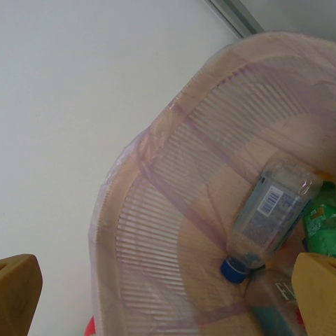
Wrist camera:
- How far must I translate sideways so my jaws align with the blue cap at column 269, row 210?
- For the fingers to line up with the blue cap at column 269, row 210, the hand should shift 11 cm right.
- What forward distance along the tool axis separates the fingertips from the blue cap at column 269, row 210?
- Only counting the approach direction, the blue cap at column 269, row 210 is forward of the fingertip plane by 18 cm.
